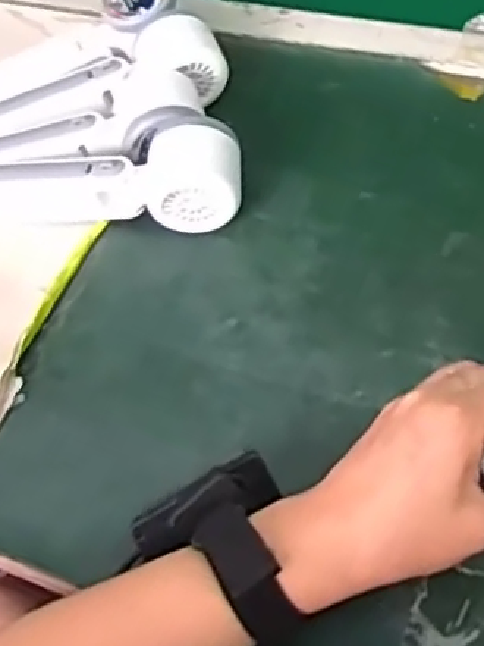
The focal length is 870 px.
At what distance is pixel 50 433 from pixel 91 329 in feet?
0.227

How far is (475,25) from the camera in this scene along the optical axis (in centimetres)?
61.6

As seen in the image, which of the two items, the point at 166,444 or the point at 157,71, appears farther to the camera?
the point at 157,71

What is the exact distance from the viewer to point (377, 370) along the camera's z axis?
0.491m

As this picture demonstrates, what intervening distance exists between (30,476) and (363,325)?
0.200m

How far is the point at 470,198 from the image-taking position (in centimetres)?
53.8

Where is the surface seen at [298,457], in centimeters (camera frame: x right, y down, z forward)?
(2.9, 6.8, 46.3)

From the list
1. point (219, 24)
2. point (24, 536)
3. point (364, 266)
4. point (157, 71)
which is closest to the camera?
point (24, 536)

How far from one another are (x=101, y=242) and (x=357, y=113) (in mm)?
198

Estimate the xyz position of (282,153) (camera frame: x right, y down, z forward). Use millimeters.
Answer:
(27, -115, 581)

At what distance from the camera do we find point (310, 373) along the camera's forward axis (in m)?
0.493

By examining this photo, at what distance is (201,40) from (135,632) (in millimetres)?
382

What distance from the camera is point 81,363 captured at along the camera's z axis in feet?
1.701

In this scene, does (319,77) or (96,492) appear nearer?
(96,492)

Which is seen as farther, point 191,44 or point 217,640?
point 191,44

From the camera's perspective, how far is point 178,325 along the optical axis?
52.1 cm

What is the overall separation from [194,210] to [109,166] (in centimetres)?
6.0

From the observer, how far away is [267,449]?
465mm

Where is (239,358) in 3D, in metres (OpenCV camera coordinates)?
(-0.001, 0.019, 0.502)

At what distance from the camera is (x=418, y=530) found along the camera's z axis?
0.376 m

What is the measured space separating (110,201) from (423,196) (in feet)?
0.655

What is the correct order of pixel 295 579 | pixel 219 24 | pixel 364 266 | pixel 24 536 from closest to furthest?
pixel 295 579 → pixel 24 536 → pixel 364 266 → pixel 219 24

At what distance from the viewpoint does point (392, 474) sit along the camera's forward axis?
0.375 metres
